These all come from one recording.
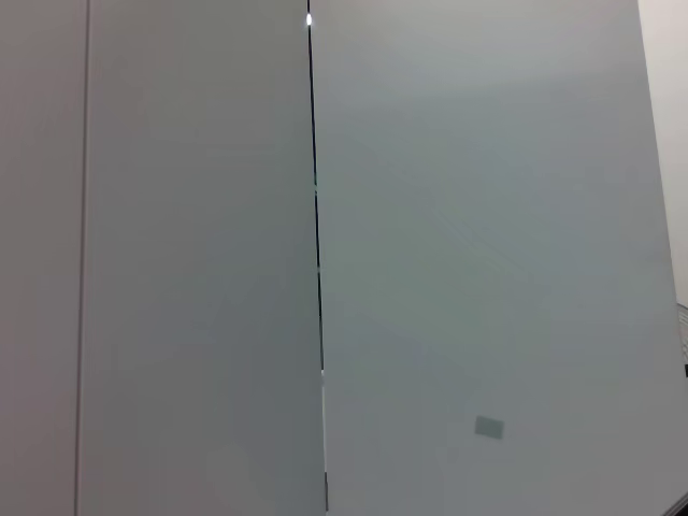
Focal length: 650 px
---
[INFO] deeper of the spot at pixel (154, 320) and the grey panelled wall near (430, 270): The grey panelled wall near (430, 270).
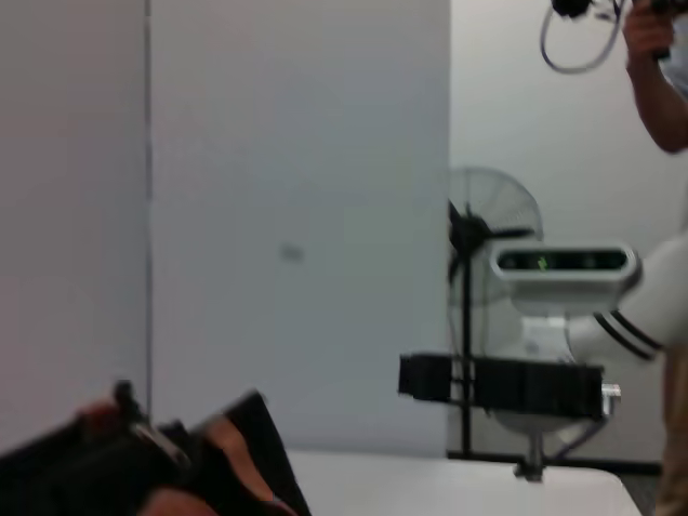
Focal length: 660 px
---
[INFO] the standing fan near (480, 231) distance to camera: 2.302 m.
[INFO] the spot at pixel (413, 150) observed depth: 0.817 m.
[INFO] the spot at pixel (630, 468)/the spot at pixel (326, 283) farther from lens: The spot at pixel (630, 468).
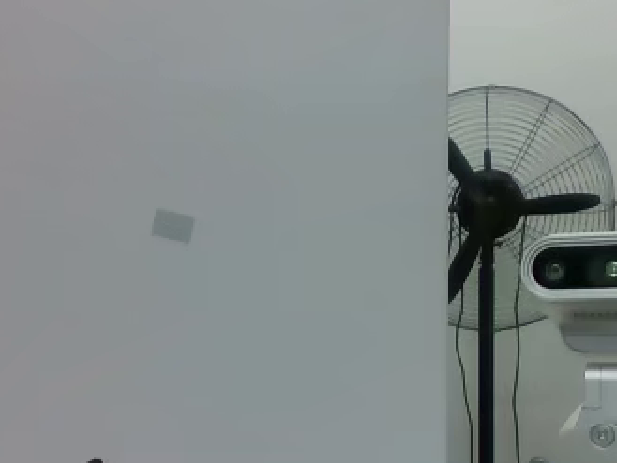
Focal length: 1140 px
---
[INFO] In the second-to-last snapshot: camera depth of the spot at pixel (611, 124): 2.352 m.
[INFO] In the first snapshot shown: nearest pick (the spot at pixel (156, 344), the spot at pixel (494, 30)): The spot at pixel (156, 344).
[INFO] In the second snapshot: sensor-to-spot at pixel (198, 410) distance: 0.886 m.
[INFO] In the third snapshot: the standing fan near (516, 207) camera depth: 2.298 m.
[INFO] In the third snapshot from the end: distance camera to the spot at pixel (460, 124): 0.771 m.
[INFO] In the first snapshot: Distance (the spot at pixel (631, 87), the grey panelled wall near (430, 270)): 0.291 m.
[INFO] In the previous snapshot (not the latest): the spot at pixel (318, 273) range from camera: 0.846 m.
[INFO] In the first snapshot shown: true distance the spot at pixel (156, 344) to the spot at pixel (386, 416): 0.339 m.
